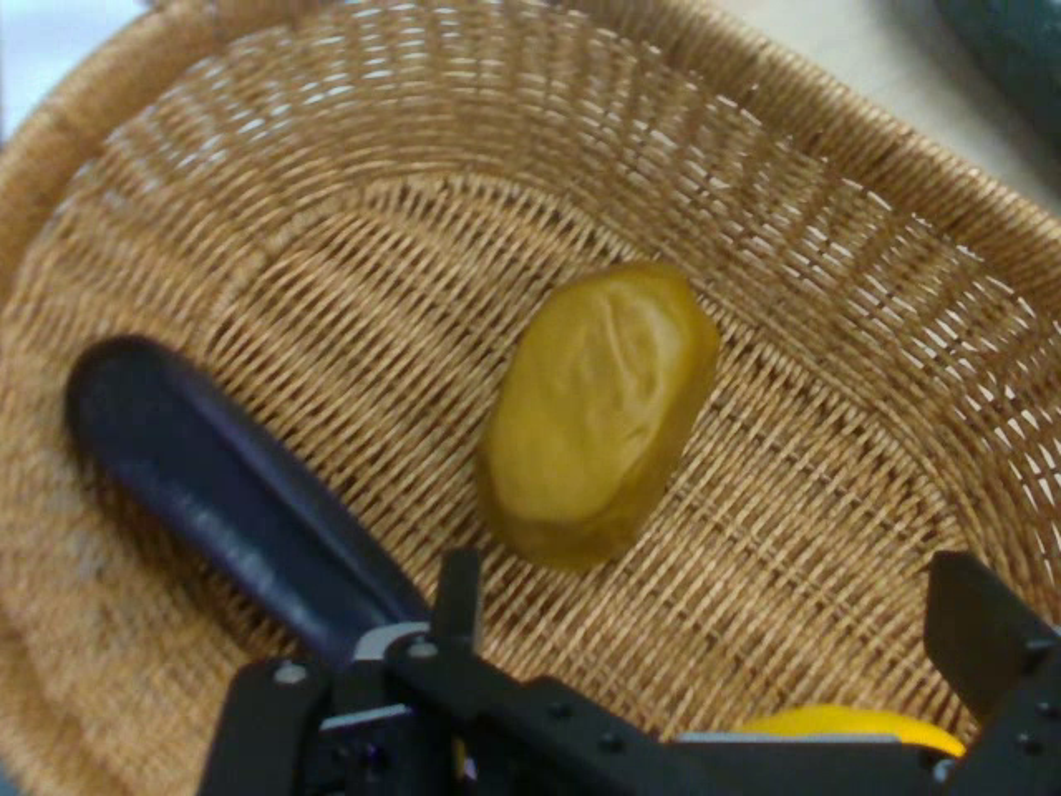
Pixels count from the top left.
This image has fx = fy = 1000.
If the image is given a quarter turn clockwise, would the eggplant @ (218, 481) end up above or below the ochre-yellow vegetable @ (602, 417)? above
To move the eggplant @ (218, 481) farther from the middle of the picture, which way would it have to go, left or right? left
